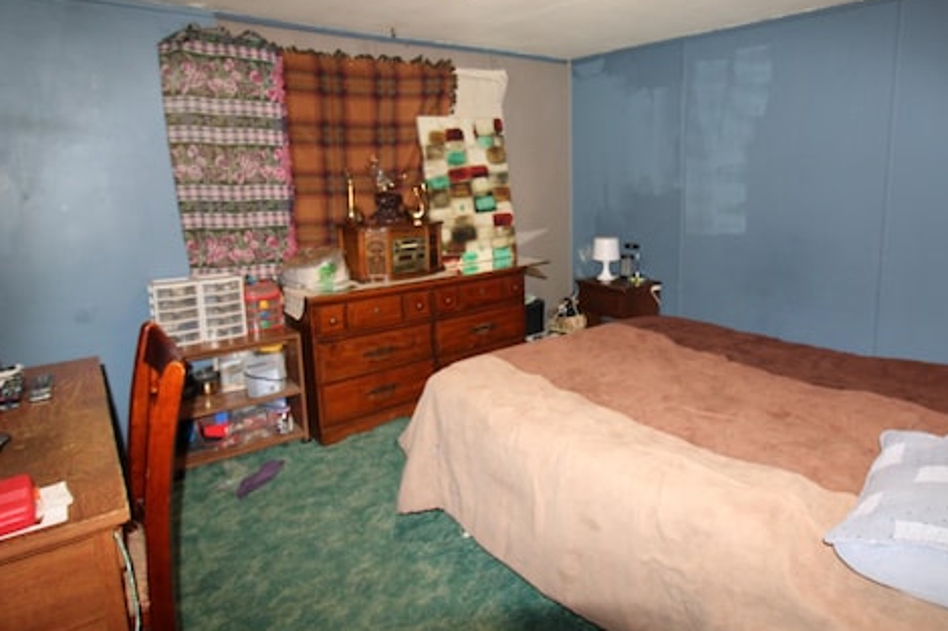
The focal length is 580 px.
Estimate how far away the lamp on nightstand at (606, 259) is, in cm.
464.1
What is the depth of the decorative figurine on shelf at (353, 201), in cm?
374.2
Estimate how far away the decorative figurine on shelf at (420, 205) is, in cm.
396.9
